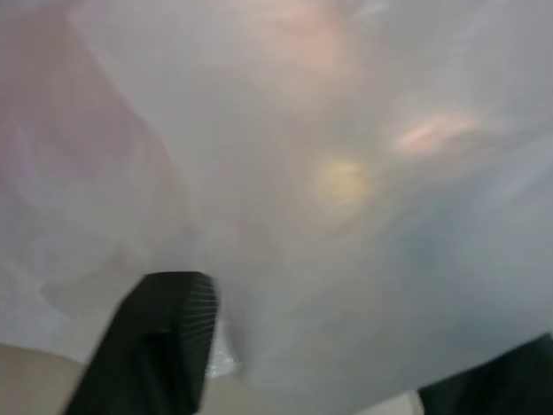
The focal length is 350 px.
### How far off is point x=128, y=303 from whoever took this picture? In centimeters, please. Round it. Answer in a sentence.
The distance between the lens and point x=128, y=303 is 7 centimeters.

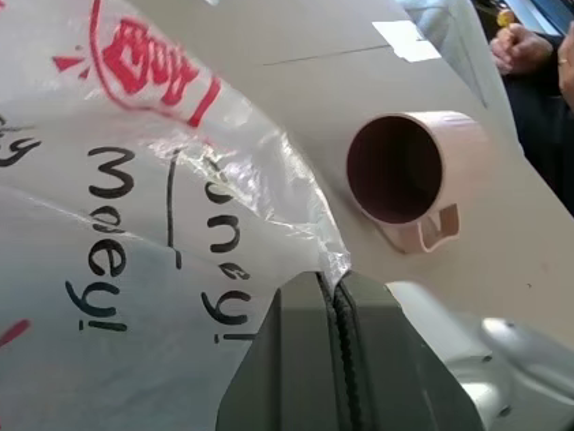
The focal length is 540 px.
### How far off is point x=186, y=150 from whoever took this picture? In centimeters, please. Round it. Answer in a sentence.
The distance between the lens and point x=186, y=150 is 12 centimeters.

